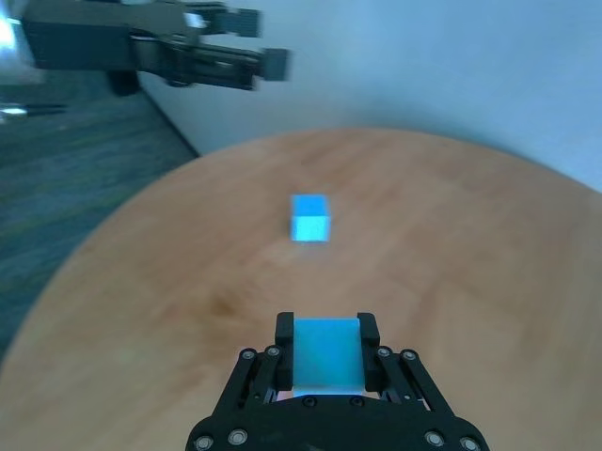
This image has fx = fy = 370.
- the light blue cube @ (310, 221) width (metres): 0.033
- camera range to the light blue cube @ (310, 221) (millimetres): 324
